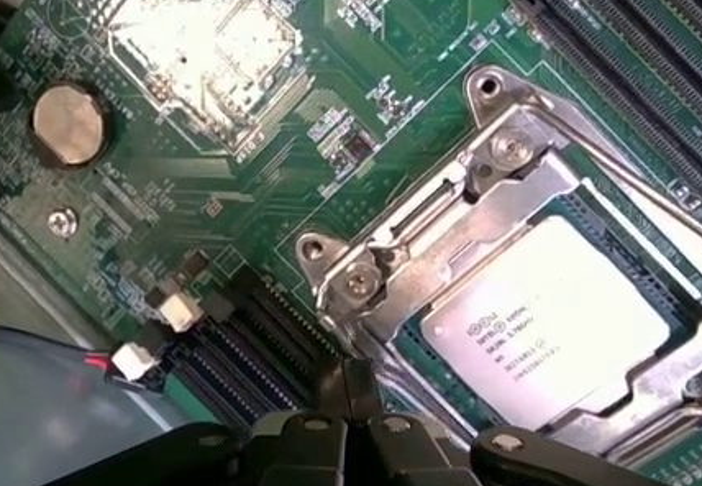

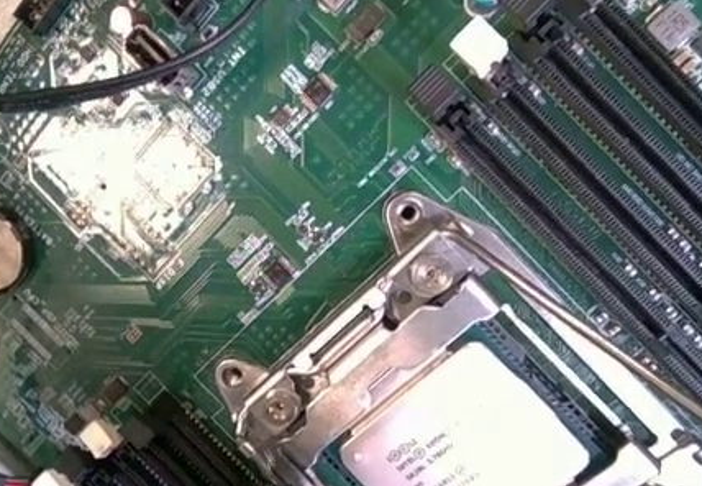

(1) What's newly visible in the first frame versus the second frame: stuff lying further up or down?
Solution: down
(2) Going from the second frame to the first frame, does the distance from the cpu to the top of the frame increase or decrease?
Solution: decrease
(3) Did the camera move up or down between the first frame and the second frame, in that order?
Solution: up
